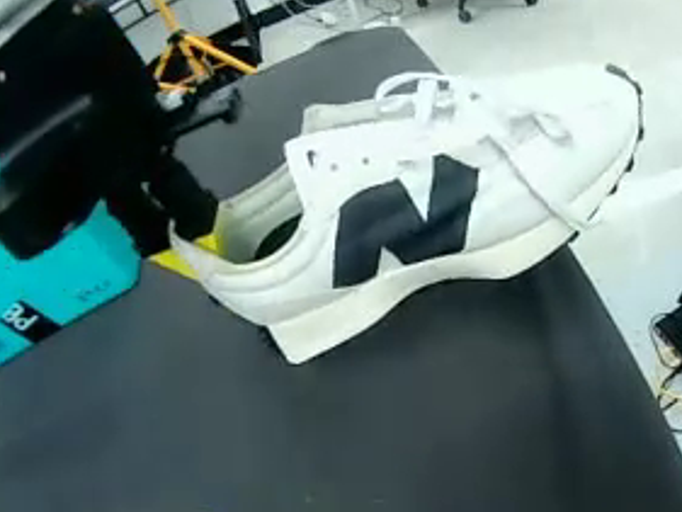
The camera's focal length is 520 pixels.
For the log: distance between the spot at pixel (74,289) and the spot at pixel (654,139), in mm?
1668mm.
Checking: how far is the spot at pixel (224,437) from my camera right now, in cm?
38.5cm.
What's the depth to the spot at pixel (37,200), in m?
0.171m.
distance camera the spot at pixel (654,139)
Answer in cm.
144.6cm.
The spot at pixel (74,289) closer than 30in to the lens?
Yes.
